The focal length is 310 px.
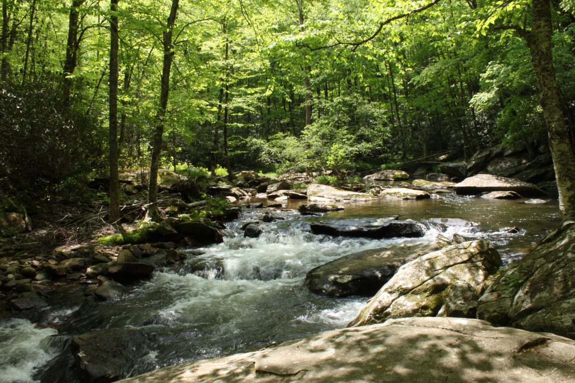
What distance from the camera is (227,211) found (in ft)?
39.2

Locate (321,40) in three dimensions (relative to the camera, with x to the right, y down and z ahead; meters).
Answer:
(0.67, -3.00, 6.21)

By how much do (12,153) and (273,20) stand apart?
9.61 metres

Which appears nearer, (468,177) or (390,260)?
(390,260)

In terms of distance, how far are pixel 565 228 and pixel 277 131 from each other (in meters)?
30.9

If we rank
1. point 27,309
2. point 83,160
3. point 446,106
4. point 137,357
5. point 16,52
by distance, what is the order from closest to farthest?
point 137,357 → point 27,309 → point 83,160 → point 16,52 → point 446,106

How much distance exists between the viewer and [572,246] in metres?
3.03

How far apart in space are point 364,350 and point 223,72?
551 inches

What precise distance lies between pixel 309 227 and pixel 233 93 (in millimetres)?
10463

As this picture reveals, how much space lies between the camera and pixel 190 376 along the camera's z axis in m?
2.48

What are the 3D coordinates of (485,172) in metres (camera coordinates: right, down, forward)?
(11.34, -1.07, 17.91)

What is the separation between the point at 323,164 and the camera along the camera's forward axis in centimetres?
2002

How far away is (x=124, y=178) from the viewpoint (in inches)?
504

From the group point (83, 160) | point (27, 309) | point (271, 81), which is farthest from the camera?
point (83, 160)

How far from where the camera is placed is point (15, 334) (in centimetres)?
449

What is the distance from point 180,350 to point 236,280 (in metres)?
2.59

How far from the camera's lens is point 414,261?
476 centimetres

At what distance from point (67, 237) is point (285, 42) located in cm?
703

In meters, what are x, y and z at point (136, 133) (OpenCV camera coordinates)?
(-8.82, -3.35, 18.19)

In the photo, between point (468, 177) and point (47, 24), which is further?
point (468, 177)

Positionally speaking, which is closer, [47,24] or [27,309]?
[27,309]

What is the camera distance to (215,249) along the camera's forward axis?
28.3 feet

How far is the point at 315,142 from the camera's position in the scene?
19.4 metres
